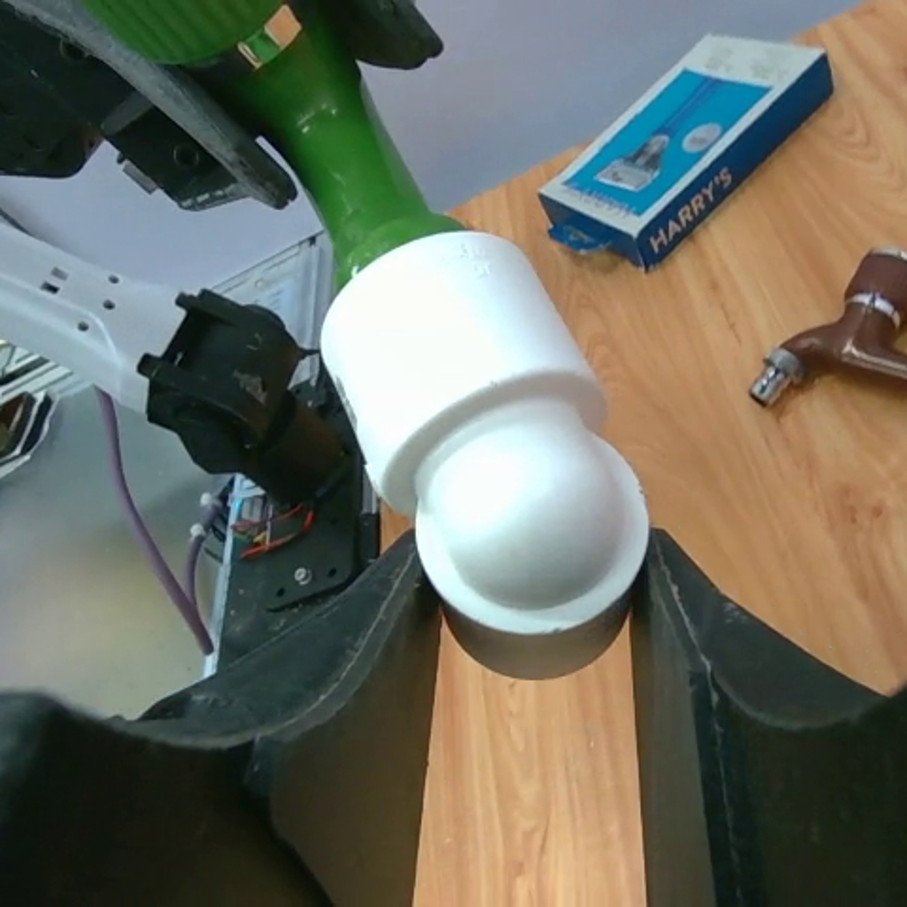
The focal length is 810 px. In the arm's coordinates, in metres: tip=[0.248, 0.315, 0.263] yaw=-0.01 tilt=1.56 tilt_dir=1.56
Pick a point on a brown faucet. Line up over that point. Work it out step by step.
Brown faucet: at (845, 344)
Where the gripper would land: (501, 546)
Error right in the picture: about 0.087 m
Error up in the picture: about 0.225 m
Picture right, in the arm's axes = (cos(yaw), sin(yaw)) = (cos(-0.01), sin(-0.01)) = (1.000, -0.010)
Picture up, in the arm's axes = (-sin(yaw), cos(yaw)) = (0.010, 1.000)
Move = error right * picture right + error up * picture up = 0.087 * (1.000, -0.010) + 0.225 * (0.010, 1.000) = (0.089, 0.224) m
Target = tip + move = (0.248, 0.315) + (0.089, 0.224) = (0.337, 0.539) m
Length of the move = sqrt(0.089^2 + 0.224^2) = 0.241 m
Lined up before the move (within 0.02 m)? 0.241 >= 0.02, so no
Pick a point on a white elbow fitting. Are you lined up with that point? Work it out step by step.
White elbow fitting: at (456, 363)
Where the gripper would land: (501, 546)
Error right in the picture: about 0.013 m (measured parallel to the ground, though from here the point appears left of the landing spot)
Error up in the picture: about 0.005 m
Picture right, in the arm's axes = (cos(yaw), sin(yaw)) = (cos(-0.01), sin(-0.01)) = (1.000, -0.010)
Picture up, in the arm's axes = (-sin(yaw), cos(yaw)) = (0.010, 1.000)
Move = error right * picture right + error up * picture up = 0.013 * (1.000, -0.010) + 0.005 * (0.010, 1.000) = (0.013, 0.005) m
Target = tip + move = (0.248, 0.315) + (0.013, 0.005) = (0.261, 0.320) m
Length of the move = sqrt(0.013^2 + 0.005^2) = 0.014 m
Lined up (within 0.02 m)? 0.014 < 0.02, so yes
